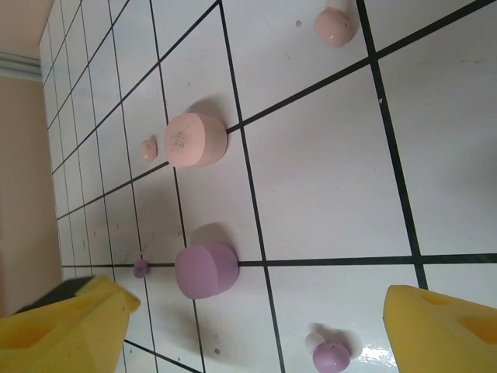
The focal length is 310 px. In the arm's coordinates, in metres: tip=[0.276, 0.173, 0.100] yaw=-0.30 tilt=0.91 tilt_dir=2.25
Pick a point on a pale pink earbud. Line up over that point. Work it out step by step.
Pale pink earbud: pixel (334, 27)
Where the gripper would land: (383, 255)
Gap right in the image ≈ -0.016 m
Gap up in the image ≈ 0.115 m
Image right, in the arm's axes = (cos(yaw), sin(yaw)) = (cos(-0.30), sin(-0.30)) = (0.955, -0.296)
Image up, in the arm's axes = (-sin(yaw), cos(yaw)) = (0.296, 0.955)
Move = gap right * image right + gap up * image up = -0.016 * (0.955, -0.296) + 0.115 * (0.296, 0.955) = (0.019, 0.115) m
New position = tip + move = (0.276, 0.173) + (0.019, 0.115) = (0.295, 0.288) m
Length of the move = sqrt(0.019^2 + 0.115^2) = 0.117 m
Lined up before moving (within 0.02 m)? 0.117 >= 0.02, so no
